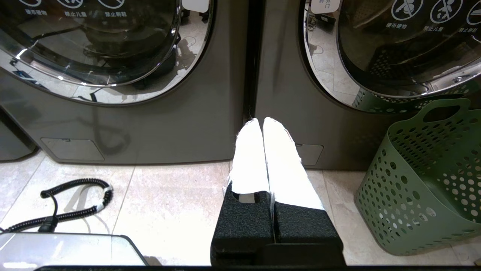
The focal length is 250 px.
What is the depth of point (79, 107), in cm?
64.6
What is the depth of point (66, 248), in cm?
41.2
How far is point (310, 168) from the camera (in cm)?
85.7
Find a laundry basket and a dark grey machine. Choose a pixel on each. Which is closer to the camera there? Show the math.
Laundry basket: pixel (418, 196), depth ≈ 51.5 cm
Dark grey machine: pixel (122, 70), depth ≈ 57.3 cm
Comparison: 51.5 < 57.3
Closer: laundry basket
